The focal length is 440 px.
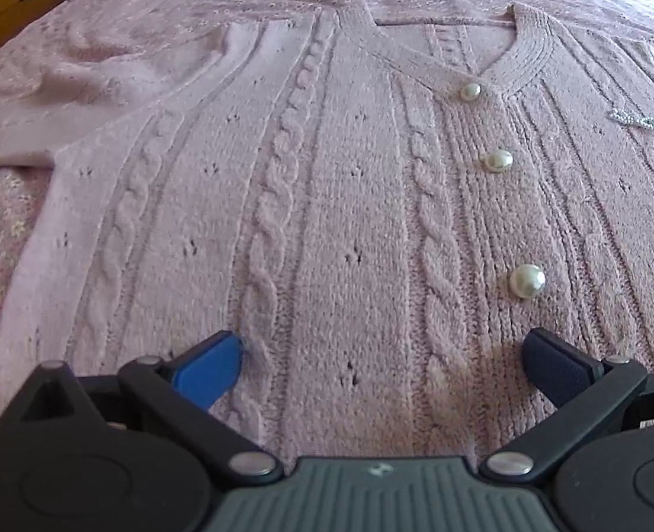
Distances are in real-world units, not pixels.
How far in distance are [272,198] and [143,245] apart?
61mm

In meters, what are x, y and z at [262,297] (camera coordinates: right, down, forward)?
(-0.023, 0.011, 0.158)

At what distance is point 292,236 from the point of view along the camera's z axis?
0.18 metres

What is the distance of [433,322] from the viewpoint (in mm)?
151

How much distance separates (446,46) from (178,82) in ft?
0.66

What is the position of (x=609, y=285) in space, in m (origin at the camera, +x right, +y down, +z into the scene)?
(0.117, 0.010, 0.157)

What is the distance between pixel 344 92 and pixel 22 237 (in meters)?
0.21

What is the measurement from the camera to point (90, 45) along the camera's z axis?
0.41m

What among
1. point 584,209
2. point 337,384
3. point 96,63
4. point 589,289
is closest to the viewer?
point 337,384

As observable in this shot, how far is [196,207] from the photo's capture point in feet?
0.62

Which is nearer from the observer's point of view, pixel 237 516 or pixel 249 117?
pixel 237 516

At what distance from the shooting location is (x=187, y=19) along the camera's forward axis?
42.4 cm

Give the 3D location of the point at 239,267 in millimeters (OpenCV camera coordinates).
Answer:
(-34, 1, 168)

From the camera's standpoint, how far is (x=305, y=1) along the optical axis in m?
0.41

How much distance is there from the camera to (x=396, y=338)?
0.483ft

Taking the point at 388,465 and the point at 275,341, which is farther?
the point at 275,341

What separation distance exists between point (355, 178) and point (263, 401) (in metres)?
0.11

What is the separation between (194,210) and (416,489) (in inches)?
6.28

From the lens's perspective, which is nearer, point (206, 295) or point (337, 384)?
point (337, 384)

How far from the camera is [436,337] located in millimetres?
148

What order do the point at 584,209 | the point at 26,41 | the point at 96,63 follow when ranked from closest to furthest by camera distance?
the point at 584,209, the point at 96,63, the point at 26,41

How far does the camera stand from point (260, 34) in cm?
32.8

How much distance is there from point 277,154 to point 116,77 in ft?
0.61
